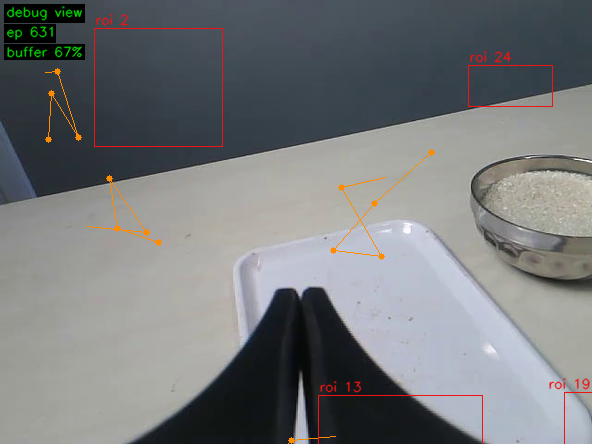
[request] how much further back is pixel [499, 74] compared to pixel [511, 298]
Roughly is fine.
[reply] 0.58 meters
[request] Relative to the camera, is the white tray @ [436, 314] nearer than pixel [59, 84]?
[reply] yes
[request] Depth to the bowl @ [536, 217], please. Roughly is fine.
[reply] 0.43 meters
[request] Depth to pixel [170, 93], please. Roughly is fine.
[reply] 0.86 meters
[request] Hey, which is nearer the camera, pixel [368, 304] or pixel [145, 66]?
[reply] pixel [368, 304]
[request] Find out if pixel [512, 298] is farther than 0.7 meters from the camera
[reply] no
